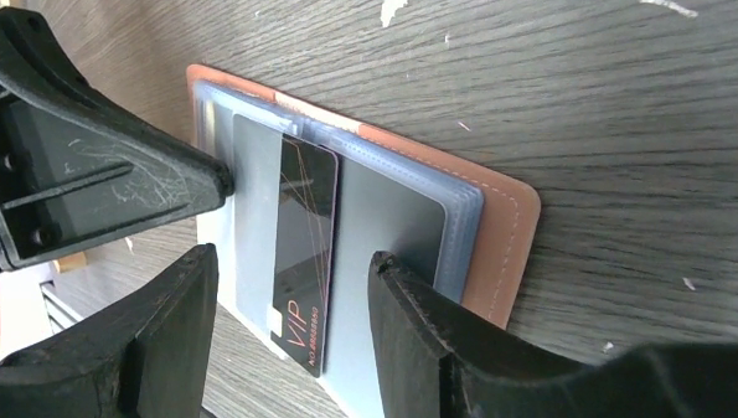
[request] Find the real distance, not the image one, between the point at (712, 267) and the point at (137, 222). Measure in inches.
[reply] 7
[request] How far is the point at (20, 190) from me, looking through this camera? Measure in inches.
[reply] 7
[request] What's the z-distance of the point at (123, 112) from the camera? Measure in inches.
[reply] 8
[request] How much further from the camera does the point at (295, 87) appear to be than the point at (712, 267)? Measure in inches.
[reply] 3
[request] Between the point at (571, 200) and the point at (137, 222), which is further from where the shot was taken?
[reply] point at (137, 222)
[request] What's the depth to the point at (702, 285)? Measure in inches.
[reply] 4
